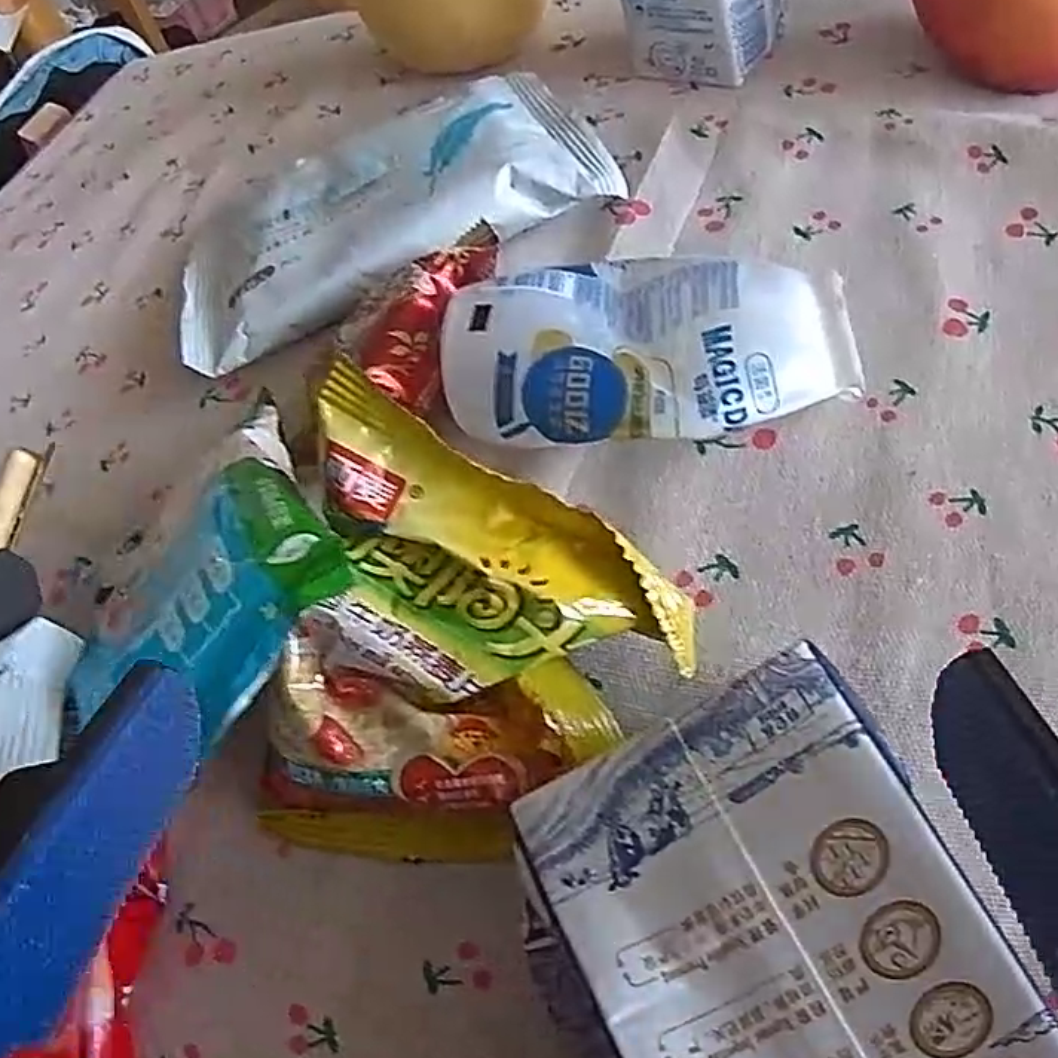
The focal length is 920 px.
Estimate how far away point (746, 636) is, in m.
0.175
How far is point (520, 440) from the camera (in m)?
0.200
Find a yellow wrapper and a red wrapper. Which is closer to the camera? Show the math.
Yellow wrapper: pixel (562, 578), depth ~ 15.7 cm
Red wrapper: pixel (397, 336), depth ~ 21.8 cm
Compare the depths: 15.7 < 21.8
Closer to the camera: yellow wrapper
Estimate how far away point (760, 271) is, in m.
0.203
